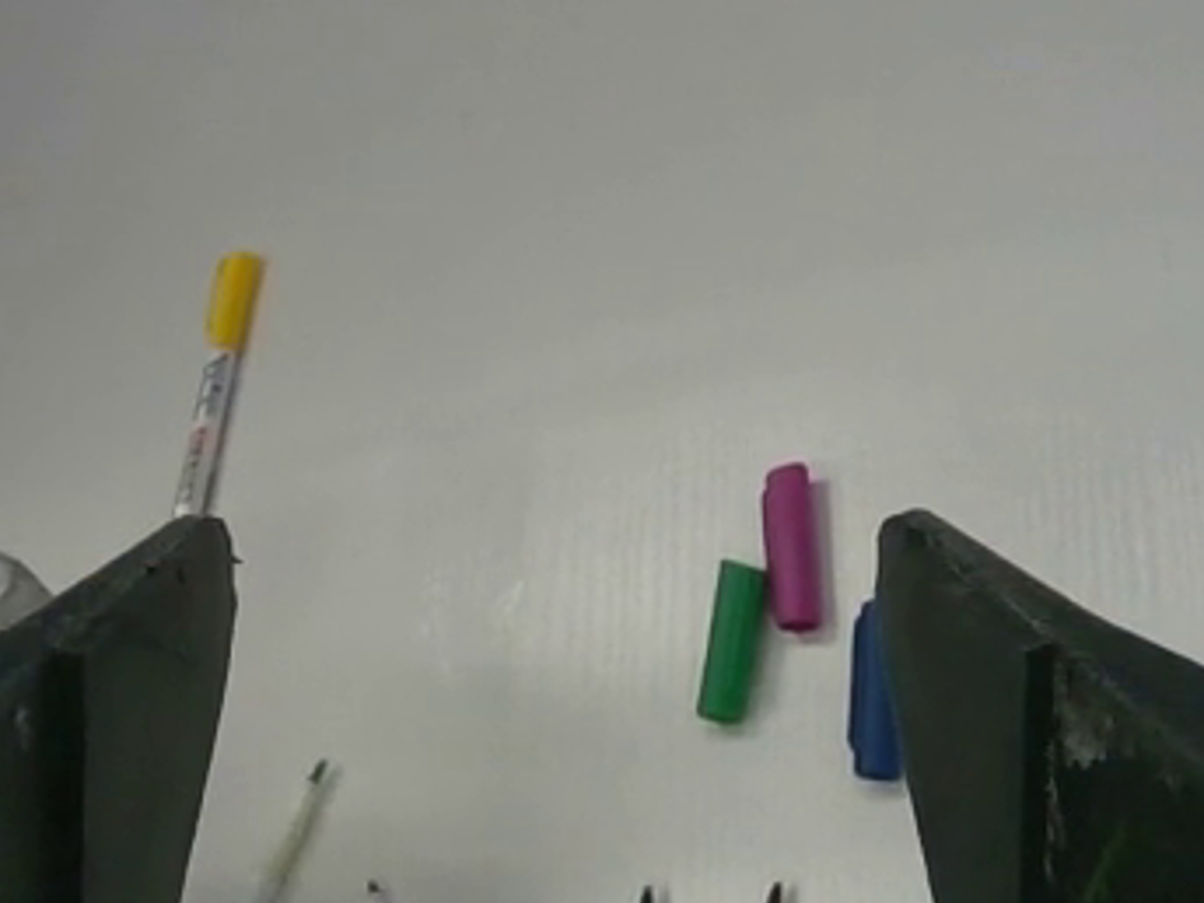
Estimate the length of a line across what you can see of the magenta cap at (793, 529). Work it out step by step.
True size ≈ 4.3 cm
Edge pixels: (789, 463), (800, 631)
Size in the image = sqrt((800 - 789)^2 + (631 - 463)^2) = 168 px
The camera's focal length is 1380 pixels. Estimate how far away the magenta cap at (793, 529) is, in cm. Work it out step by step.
Distance from the camera = focal length * true size / size in the image = 1380 * 4.3 / 168 = 35.3 cm
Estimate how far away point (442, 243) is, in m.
0.476
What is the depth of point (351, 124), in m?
0.533
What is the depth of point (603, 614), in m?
0.377
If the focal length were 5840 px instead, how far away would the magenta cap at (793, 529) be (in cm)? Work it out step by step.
Distance from the camera = focal length * true size / size in the image = 5840 * 4.3 / 168 = 149.5 cm
